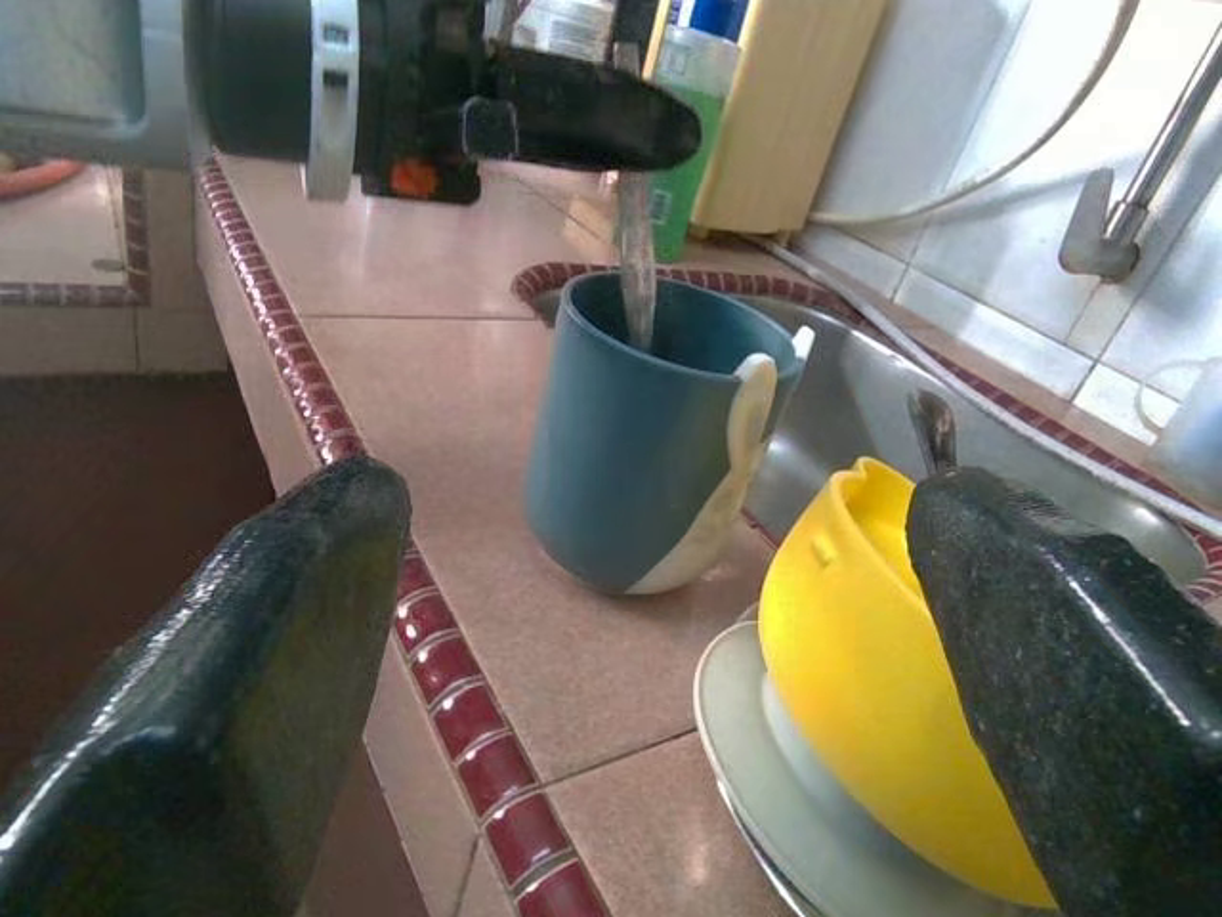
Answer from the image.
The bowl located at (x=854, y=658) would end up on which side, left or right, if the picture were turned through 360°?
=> right
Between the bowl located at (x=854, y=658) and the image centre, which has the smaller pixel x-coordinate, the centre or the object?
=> the centre
